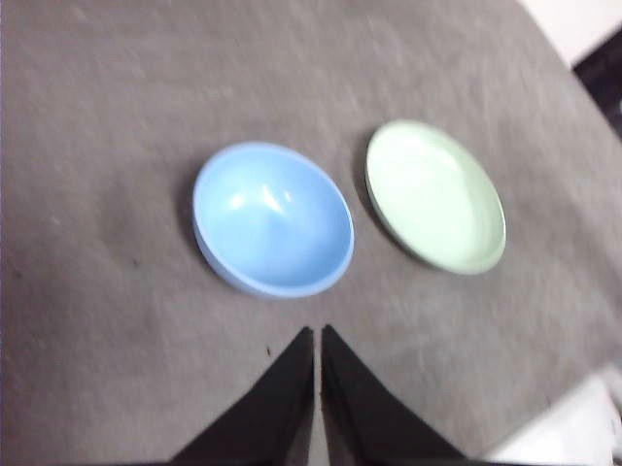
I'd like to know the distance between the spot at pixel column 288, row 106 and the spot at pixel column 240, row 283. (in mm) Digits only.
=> 248
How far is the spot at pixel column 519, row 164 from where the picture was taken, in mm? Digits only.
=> 677
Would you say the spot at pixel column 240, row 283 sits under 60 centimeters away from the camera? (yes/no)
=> Yes
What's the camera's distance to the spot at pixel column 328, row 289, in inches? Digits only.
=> 16.2
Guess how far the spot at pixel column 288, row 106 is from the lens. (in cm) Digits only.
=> 49.4
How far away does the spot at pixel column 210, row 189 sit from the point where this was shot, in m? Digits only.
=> 0.353
